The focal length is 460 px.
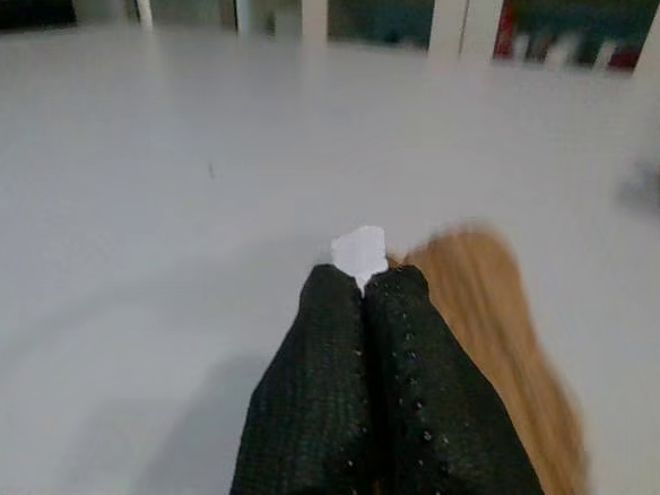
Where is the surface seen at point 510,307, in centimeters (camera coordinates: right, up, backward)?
(4.9, -1.7, -12.4)

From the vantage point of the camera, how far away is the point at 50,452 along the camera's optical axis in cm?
10.3

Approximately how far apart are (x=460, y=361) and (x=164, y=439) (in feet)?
0.25

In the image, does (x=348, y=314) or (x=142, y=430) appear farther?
(x=142, y=430)

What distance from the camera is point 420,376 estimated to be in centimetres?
6.1

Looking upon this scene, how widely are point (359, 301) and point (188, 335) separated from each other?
7.1 centimetres

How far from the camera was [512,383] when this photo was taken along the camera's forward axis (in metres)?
0.10

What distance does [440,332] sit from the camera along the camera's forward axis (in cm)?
6.9

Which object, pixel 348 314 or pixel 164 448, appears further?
pixel 164 448

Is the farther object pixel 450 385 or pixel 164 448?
pixel 164 448

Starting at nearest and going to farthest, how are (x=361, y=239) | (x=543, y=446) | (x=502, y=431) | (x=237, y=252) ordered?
(x=502, y=431) → (x=543, y=446) → (x=361, y=239) → (x=237, y=252)

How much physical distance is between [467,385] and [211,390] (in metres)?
0.08

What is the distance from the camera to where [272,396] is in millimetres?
61

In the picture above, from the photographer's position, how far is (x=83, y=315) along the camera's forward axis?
0.14m

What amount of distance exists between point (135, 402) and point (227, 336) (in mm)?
31

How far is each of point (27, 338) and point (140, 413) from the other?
0.05m

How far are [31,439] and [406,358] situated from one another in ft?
0.31

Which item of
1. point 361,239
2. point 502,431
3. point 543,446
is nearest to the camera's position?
point 502,431

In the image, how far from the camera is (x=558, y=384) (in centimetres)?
11.0

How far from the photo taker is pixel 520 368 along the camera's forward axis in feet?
0.35

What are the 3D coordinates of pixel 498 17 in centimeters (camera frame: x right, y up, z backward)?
(30.5, 41.5, -81.8)

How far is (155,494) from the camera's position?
95 millimetres

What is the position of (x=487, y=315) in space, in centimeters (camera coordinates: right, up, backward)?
(4.2, -1.8, -12.2)
